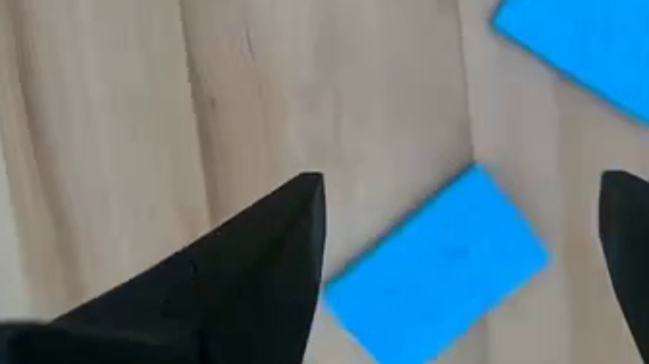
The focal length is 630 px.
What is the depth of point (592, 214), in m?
0.339
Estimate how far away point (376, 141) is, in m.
0.321
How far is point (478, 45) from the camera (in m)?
0.323
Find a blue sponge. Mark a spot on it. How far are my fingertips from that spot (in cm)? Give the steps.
Where the fingertips would meet: at (469, 205), depth ≈ 11.0 cm
Blue sponge: at (459, 255), depth ≈ 31.6 cm
Ahead = object depth - fingertip depth = 31.6 - 11.0 = 20.6 cm
Right of the fingertips ≈ 1.4 cm
Down from the fingertips ≈ 6.1 cm
Total distance = sqrt(ahead^2 + right^2 + down^2) = sqrt(20.6^2 + 1.4^2 + 6.1^2) = 21.5 cm
